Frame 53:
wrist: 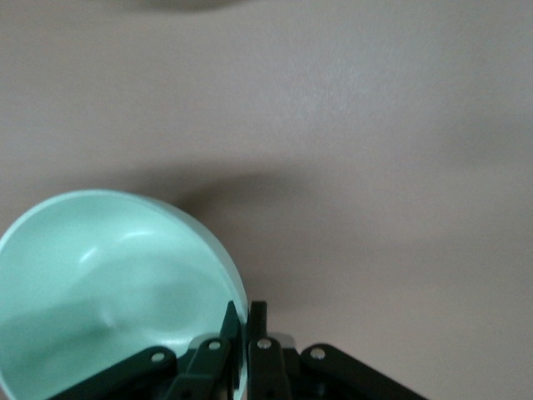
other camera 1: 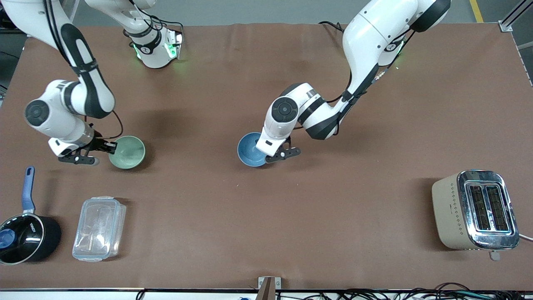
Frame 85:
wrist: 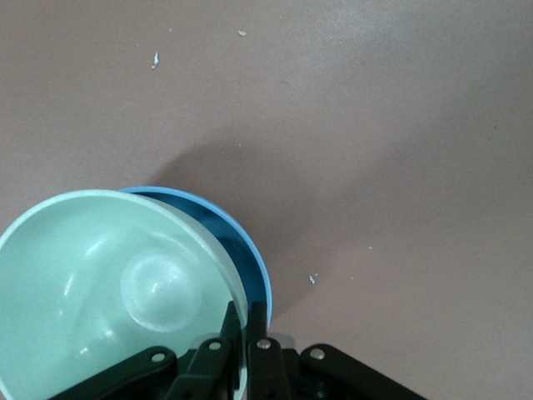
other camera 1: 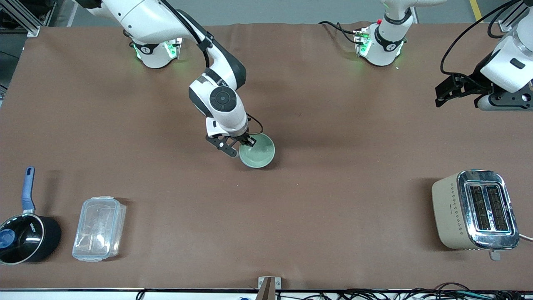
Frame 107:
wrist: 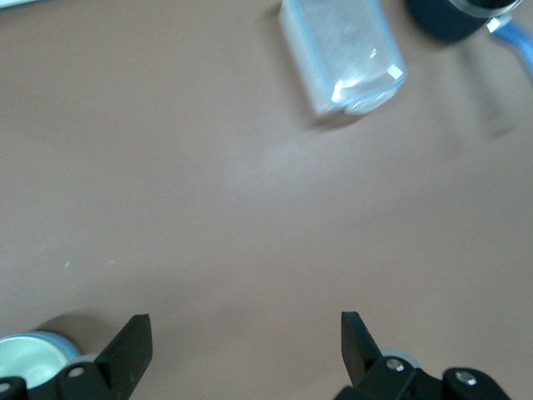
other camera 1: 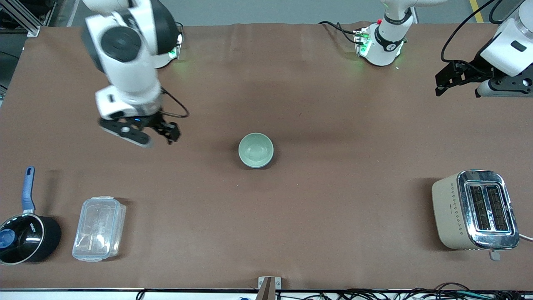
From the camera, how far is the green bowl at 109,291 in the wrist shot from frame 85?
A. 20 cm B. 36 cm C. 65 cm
A.
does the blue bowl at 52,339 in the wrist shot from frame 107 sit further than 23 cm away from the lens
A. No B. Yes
B.
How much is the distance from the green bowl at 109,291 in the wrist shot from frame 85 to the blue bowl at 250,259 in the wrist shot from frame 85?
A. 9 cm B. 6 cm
A.
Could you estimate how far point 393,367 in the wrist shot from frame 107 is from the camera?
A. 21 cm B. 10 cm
B.
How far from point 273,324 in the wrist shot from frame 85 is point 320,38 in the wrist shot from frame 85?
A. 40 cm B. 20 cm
B.
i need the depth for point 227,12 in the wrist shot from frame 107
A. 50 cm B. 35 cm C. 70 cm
A.
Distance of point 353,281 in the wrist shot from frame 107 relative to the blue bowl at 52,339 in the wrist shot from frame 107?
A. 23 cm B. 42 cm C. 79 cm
B.
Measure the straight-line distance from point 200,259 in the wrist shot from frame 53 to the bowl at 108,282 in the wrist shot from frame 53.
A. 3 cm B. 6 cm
B.
